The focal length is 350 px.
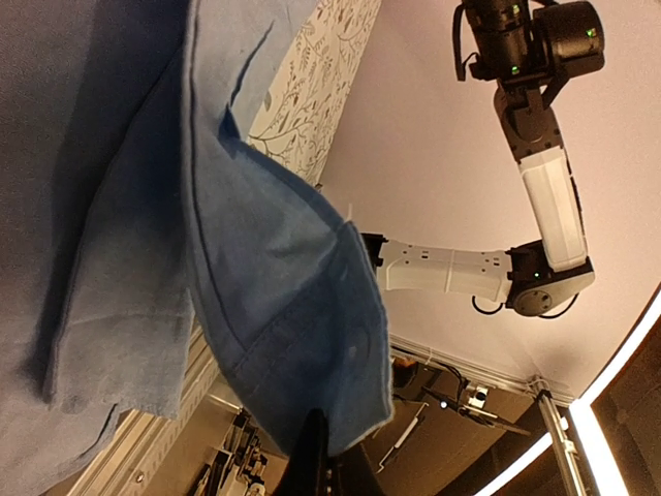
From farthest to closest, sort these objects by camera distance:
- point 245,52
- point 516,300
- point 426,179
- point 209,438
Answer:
point 426,179, point 209,438, point 516,300, point 245,52

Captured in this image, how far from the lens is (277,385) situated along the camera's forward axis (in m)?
0.099

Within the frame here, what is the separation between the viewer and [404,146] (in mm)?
651

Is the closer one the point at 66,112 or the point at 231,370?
the point at 66,112

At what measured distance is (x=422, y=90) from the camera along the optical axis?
60.4 centimetres

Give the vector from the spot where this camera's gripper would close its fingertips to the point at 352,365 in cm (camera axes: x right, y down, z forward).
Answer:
(0.7, -1.8, 0.0)

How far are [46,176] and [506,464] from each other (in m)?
3.437

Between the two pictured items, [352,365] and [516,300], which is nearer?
[352,365]

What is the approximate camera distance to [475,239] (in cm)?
69.1

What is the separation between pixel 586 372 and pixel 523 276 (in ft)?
2.155

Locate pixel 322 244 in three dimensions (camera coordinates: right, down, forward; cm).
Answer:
(-0.2, 0.0, 11.4)

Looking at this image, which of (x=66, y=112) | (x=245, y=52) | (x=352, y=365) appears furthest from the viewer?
(x=245, y=52)

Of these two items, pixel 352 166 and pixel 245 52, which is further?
pixel 352 166

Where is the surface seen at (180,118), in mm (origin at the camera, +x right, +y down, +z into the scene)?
(-52, -44, 113)

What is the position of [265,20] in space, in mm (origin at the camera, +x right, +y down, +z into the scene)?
(-30, -110, 148)

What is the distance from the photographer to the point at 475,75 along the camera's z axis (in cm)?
30.6

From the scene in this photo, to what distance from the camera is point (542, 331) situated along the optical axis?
2.429ft

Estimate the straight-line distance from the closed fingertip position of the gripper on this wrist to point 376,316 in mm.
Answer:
34

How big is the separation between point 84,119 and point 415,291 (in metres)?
0.758

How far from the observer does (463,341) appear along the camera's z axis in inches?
31.22

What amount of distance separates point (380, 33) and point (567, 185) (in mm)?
446

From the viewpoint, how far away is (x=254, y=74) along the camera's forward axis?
16.8 cm

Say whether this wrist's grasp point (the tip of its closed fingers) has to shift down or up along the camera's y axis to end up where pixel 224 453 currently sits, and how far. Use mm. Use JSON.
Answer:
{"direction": "down", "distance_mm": 396}

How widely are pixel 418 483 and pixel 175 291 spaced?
4275 millimetres

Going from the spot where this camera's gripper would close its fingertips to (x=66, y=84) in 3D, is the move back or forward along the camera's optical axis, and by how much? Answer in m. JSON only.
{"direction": "back", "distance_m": 0.030}

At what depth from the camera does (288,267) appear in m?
0.111

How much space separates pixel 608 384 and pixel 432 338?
184.4cm
